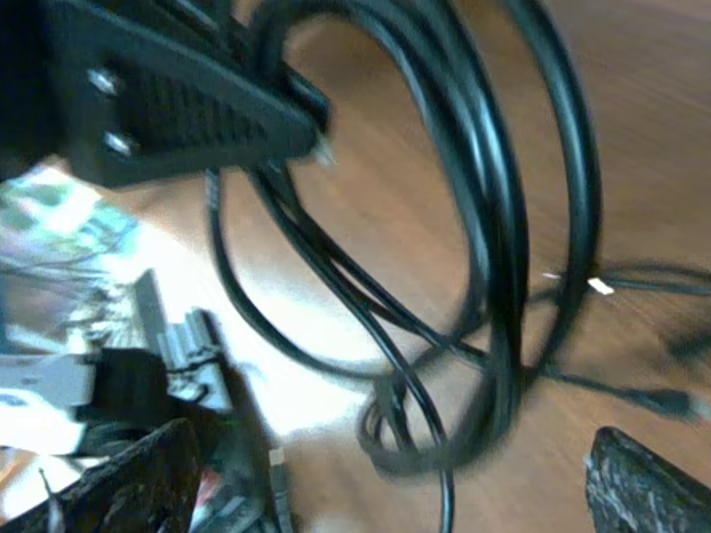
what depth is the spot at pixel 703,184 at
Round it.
39 cm.

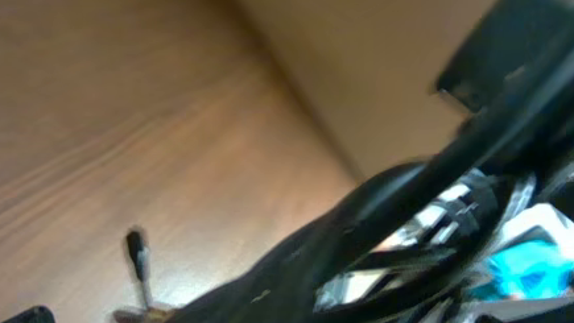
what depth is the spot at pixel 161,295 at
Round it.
42 cm.

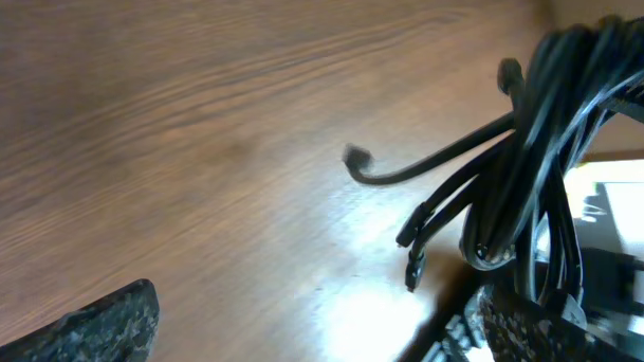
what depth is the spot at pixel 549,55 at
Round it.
10 cm.

